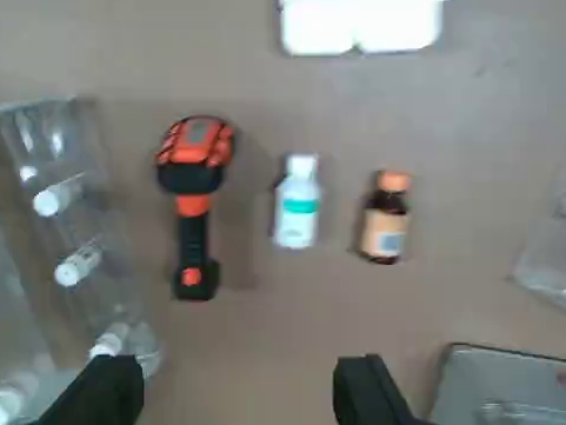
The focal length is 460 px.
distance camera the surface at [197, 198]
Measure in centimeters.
43.8 cm
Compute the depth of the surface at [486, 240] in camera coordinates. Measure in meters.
0.544 m
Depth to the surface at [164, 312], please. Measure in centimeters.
57.8 cm
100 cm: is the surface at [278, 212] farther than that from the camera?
no
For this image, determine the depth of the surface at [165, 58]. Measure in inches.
19.5 in
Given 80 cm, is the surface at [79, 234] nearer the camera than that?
yes
